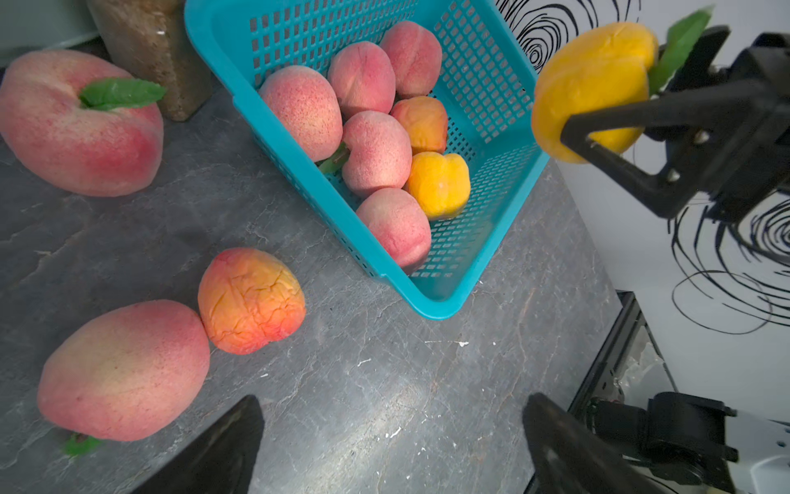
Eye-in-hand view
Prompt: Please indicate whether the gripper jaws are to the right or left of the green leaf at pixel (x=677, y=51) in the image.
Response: left

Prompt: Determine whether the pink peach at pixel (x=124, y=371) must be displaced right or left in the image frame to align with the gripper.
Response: right

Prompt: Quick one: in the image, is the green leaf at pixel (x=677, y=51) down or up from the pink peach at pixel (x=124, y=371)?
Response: up

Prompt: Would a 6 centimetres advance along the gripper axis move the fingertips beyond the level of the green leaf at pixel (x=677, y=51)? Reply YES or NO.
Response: NO

